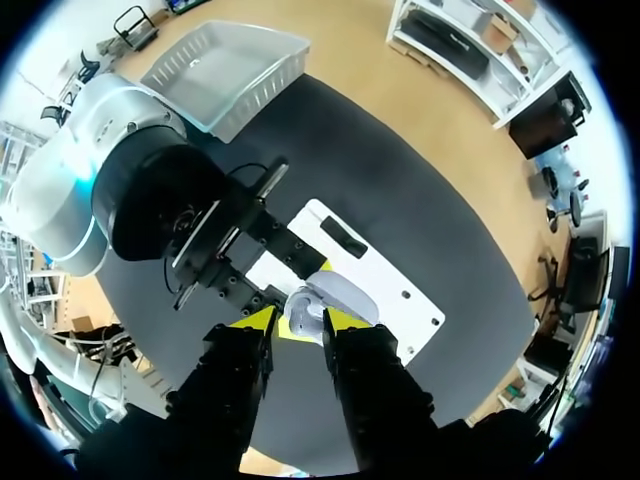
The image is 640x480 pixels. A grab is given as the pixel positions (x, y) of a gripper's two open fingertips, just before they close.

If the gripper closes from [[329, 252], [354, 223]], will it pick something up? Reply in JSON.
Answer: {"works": true}

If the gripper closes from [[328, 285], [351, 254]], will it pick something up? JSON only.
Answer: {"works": false, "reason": "finger_hits_object"}

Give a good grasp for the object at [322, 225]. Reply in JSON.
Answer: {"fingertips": [[331, 249], [351, 226]]}

